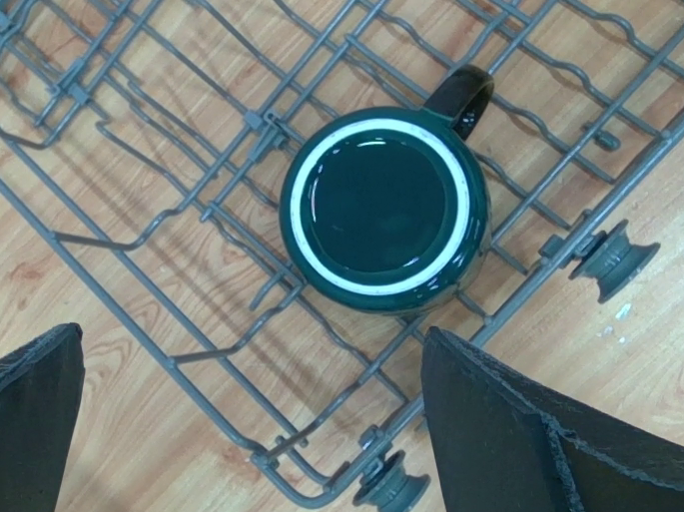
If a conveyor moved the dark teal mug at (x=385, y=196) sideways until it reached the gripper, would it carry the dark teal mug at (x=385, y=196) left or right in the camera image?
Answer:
Left.
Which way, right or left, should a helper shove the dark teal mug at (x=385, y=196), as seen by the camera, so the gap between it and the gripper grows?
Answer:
Right.
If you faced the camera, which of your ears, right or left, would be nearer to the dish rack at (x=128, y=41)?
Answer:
Right.
